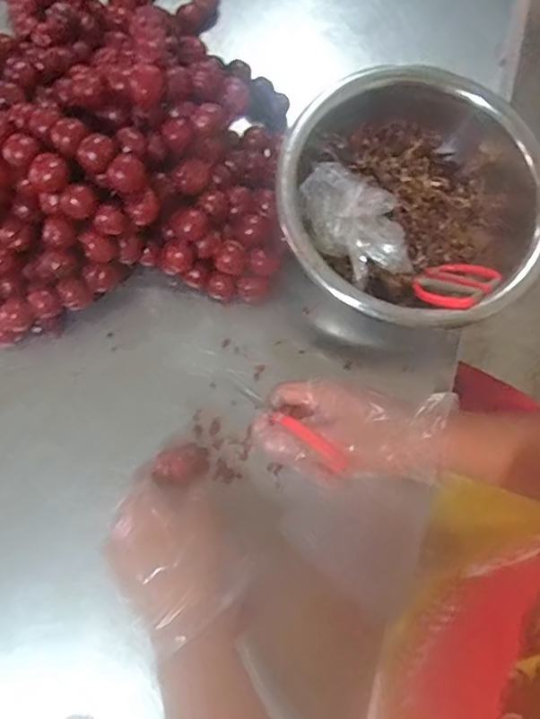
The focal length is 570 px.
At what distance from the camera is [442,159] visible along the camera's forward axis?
0.692m

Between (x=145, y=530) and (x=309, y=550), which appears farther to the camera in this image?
(x=309, y=550)

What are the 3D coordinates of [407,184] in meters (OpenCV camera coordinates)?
(0.156, -0.198, 0.642)

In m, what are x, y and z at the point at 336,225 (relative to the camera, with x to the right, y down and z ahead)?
(0.068, -0.136, 0.575)

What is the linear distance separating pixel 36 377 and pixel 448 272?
0.465m

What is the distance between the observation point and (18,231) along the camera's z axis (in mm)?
601

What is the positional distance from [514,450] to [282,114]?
1.594 feet

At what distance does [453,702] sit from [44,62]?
0.680 metres

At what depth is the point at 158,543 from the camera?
0.485 metres

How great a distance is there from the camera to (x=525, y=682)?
304 mm

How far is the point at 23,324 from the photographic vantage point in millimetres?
596

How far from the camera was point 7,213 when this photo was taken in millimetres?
595

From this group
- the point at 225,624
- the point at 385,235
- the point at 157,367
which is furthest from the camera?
the point at 157,367

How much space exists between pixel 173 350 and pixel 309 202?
22.0cm

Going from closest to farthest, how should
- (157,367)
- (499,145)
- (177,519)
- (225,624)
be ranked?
(225,624)
(177,519)
(157,367)
(499,145)

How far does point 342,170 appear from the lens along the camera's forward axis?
58.0 cm

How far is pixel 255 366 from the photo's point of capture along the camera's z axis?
0.645 meters

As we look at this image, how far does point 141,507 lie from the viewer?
1.661 ft

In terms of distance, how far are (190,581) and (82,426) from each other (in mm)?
243

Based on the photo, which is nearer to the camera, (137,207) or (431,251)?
(137,207)

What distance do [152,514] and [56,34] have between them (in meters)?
0.541

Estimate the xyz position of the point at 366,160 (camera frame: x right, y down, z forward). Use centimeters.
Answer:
(11.0, -22.6, 64.4)

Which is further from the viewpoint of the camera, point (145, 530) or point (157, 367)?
point (157, 367)
